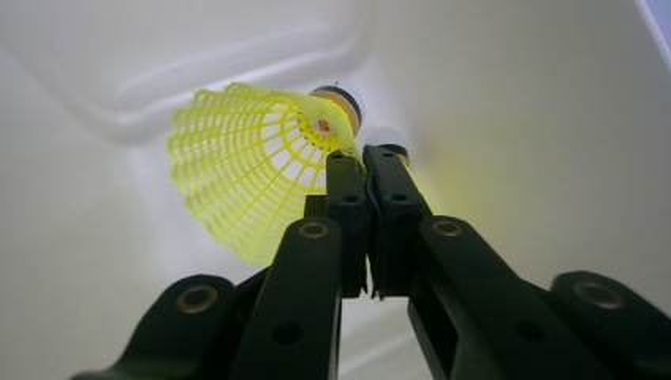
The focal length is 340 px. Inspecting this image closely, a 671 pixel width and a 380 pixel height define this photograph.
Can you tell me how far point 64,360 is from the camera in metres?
0.179

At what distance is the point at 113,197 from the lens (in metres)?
0.195

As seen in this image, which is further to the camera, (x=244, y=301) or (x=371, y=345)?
(x=371, y=345)

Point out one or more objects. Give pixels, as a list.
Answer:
- yellow shuttlecock [255, 178]

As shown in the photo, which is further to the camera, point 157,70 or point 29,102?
point 157,70

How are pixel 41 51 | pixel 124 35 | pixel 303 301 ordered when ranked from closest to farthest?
1. pixel 303 301
2. pixel 41 51
3. pixel 124 35

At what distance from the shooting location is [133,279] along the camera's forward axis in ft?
0.623

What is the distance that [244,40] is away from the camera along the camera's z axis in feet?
0.720

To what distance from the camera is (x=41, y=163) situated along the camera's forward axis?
0.191 m

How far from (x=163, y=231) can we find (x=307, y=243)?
0.154 metres

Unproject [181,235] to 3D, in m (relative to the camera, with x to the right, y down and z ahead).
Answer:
(-0.089, 0.026, 0.197)

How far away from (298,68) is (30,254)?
0.606ft

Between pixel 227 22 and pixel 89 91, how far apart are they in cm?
9.1

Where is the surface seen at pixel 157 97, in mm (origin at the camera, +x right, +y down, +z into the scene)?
(-108, -56, 207)

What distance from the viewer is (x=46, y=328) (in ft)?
0.591

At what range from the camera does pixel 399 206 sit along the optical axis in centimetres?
8.4

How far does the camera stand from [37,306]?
18.1cm

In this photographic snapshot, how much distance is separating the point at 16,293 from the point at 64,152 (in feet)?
0.258
